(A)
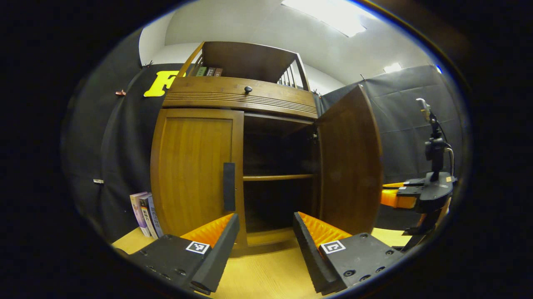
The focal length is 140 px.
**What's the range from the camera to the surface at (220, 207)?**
~33.7 cm

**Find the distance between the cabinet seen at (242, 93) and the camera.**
~40.6 cm

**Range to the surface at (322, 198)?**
~42.4 cm

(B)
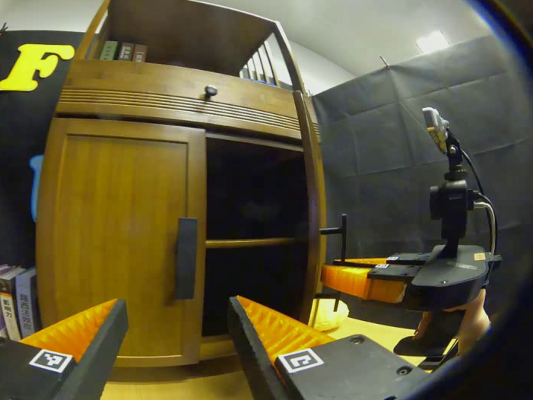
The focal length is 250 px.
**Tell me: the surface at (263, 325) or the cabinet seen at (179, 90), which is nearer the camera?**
the surface at (263, 325)

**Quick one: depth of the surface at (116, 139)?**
~33.1 cm

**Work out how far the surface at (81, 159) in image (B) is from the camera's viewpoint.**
~29.6 cm

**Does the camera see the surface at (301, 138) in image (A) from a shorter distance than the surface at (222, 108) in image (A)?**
no

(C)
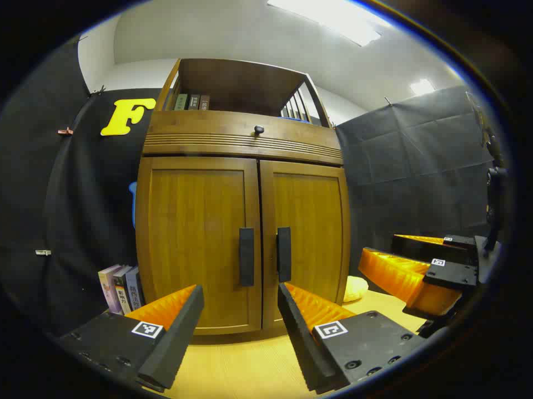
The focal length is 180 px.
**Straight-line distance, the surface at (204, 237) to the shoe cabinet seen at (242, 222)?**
~9.5 cm

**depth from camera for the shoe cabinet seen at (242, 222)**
~39.6 cm

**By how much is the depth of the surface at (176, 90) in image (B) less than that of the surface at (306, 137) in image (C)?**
10.1 cm

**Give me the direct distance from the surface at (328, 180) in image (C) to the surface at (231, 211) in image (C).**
~29.6 cm

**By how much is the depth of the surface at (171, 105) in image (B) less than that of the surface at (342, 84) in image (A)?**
194.3 cm

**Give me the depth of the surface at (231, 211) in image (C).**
~39.1 cm

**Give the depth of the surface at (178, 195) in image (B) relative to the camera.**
~38.2 cm

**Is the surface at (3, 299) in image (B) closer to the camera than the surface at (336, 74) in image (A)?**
yes

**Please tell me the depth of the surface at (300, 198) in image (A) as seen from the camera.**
~57.2 cm

